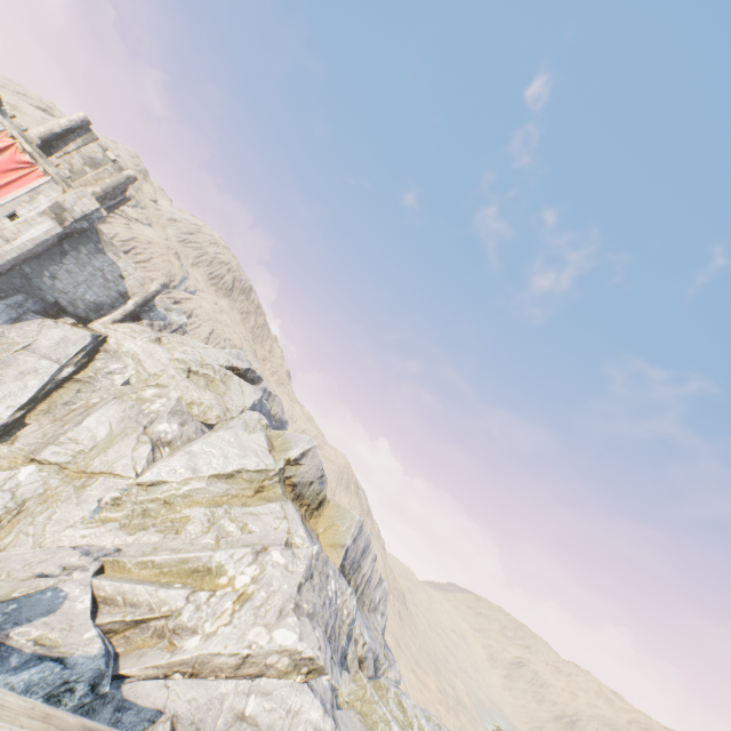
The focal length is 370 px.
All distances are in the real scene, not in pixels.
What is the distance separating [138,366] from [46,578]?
1830cm

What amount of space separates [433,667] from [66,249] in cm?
7532

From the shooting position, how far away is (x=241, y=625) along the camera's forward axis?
39.2 feet

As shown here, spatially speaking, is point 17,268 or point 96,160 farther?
point 96,160

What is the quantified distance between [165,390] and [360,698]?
846 inches

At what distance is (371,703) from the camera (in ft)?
56.1

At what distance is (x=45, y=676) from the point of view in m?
8.62

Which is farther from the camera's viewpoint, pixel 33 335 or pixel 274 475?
pixel 33 335

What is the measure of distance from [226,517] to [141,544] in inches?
158

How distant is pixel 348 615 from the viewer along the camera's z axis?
18.7m

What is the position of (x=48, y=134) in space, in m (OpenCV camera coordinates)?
(-24.20, -17.66, 27.91)

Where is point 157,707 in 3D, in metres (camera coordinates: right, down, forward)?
(-5.52, 9.06, 9.68)

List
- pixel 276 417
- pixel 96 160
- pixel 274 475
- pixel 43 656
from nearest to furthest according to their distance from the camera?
pixel 43 656
pixel 274 475
pixel 96 160
pixel 276 417

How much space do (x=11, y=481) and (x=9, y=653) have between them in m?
12.8

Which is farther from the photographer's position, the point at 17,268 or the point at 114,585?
the point at 17,268

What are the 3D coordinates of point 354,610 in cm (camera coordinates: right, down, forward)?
(-58, 1300, 1939)

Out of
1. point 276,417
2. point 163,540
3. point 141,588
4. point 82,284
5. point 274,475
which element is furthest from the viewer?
point 276,417

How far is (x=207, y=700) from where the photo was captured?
10.0 metres

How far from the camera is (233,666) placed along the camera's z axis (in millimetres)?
11430

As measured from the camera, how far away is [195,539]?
671 inches

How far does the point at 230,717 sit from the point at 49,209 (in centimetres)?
3039

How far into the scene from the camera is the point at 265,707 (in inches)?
398

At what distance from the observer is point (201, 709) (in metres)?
9.83
